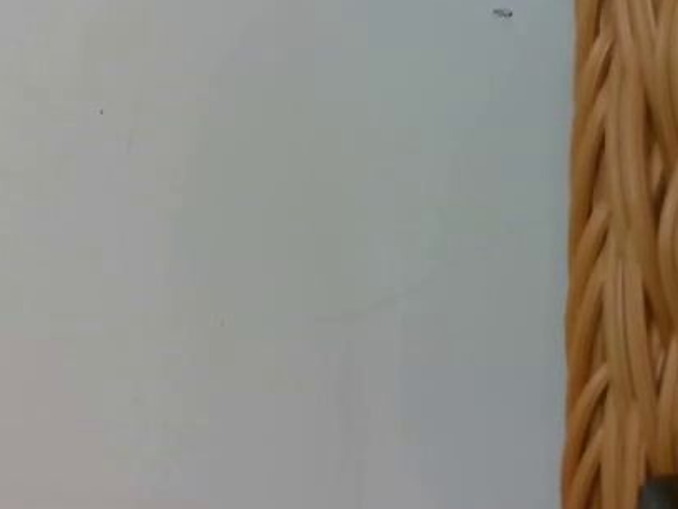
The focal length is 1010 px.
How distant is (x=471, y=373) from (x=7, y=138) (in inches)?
5.71

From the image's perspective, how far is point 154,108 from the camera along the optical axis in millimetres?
270

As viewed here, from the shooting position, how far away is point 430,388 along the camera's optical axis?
0.970 ft

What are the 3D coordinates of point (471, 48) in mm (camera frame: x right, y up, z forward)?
(42, 65, 318)

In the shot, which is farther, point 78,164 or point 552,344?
point 552,344

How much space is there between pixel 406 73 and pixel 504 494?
0.425 feet

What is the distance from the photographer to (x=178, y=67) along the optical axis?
0.274 meters

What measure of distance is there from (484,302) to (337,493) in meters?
0.074

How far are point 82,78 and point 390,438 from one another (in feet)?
0.421

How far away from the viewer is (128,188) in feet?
0.867

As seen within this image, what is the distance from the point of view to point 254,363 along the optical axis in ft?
0.895

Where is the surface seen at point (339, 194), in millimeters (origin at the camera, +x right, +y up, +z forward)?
(0, 17, 291)

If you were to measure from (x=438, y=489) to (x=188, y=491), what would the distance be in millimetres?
74

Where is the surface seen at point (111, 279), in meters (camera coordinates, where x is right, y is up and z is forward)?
(-0.057, -0.006, 0.259)

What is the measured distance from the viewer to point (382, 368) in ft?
0.950

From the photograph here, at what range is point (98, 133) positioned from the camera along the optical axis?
0.862 feet

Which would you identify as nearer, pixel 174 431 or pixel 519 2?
pixel 174 431

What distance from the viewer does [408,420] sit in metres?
0.291

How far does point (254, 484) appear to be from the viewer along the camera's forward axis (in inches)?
10.58

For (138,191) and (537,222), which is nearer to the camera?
(138,191)

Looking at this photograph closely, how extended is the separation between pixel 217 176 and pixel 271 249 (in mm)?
24
